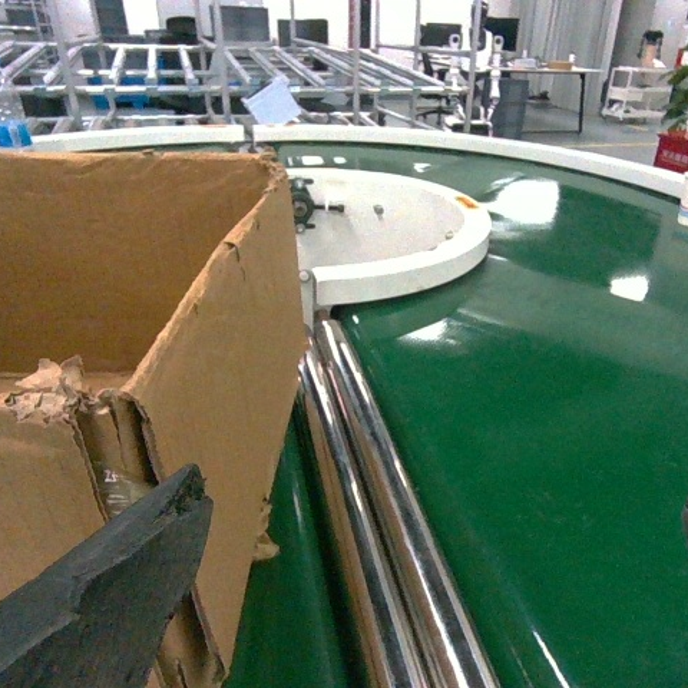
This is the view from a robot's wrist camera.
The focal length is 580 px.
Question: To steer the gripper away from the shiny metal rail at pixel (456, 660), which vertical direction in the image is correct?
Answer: Up

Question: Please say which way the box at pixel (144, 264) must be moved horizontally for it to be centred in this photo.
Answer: Right

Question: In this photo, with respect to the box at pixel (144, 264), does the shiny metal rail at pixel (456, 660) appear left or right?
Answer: Right

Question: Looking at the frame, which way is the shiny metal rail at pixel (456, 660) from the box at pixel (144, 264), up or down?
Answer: Down

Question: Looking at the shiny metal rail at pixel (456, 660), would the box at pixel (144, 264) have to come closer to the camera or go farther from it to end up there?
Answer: Closer

